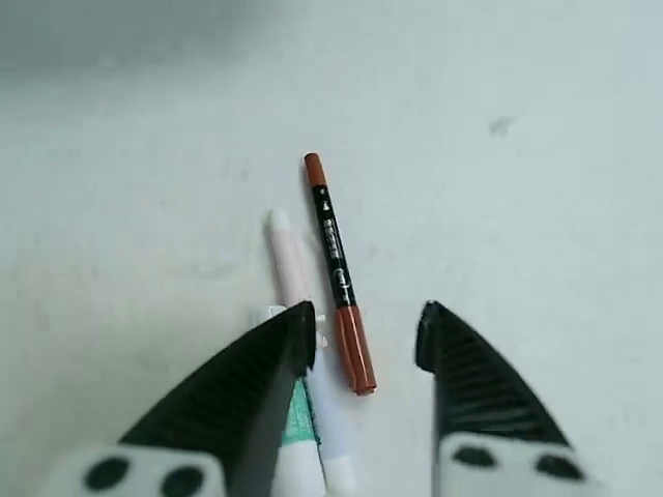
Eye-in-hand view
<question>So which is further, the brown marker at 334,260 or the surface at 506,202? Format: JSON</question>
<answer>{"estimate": "surface at 506,202"}</answer>
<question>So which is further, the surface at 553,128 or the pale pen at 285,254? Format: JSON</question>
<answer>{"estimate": "surface at 553,128"}</answer>
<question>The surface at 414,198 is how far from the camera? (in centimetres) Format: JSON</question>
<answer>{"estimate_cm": 33.6}</answer>
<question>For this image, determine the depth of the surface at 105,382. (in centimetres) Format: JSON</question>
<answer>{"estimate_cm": 25.7}</answer>
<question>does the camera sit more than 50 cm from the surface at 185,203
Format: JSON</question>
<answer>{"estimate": false}</answer>
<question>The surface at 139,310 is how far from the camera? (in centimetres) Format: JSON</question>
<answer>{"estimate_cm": 27.9}</answer>
